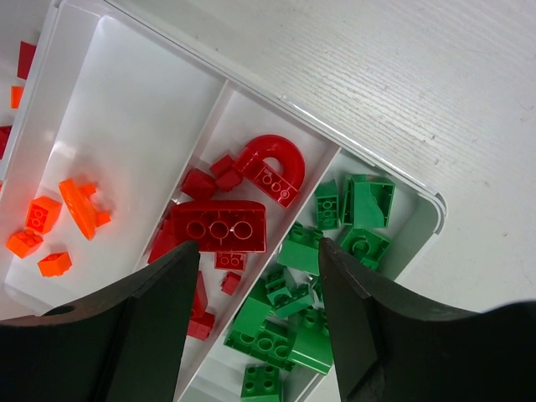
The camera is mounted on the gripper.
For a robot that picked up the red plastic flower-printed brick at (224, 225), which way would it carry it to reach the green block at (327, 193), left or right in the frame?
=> right
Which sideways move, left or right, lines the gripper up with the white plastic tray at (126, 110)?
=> left
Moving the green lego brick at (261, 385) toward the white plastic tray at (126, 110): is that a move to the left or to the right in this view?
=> left
